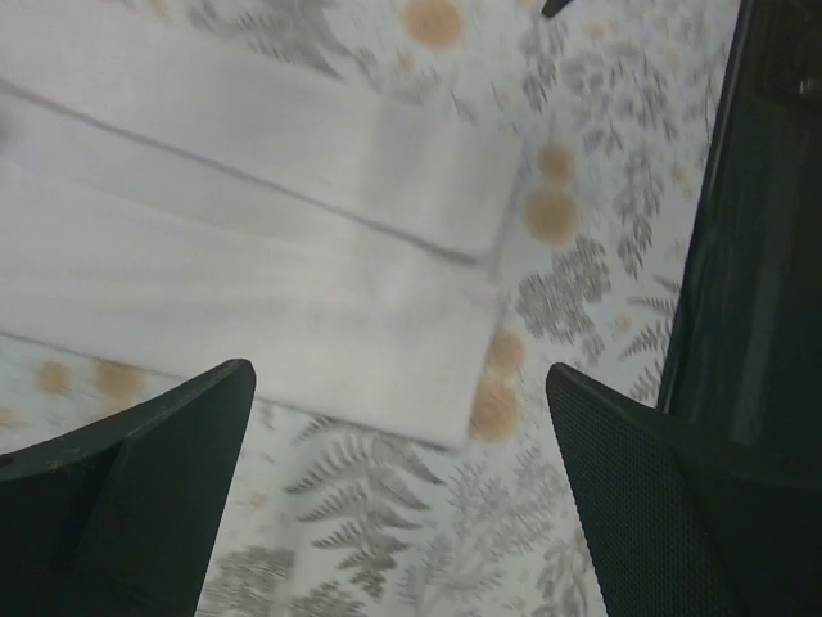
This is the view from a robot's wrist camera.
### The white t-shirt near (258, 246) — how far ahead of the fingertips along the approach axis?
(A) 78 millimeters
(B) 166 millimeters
(B)

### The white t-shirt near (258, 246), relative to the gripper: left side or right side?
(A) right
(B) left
(B)

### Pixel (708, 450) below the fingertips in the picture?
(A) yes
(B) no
(A)

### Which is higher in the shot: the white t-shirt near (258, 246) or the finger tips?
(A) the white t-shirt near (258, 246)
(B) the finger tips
(A)

